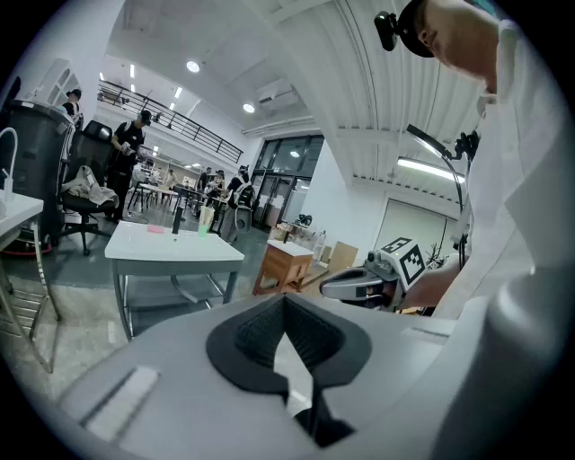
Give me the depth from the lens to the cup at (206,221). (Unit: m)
I'd say 0.895m.
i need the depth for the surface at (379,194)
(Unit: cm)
Somewhere near 324.7cm.
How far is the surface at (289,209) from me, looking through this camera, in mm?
It's roughly 5074mm from the lens.
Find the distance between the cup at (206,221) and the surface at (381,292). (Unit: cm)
Looks like 103.0cm.
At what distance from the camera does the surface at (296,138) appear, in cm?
Depth: 538.2cm.
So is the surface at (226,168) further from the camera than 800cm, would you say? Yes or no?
no
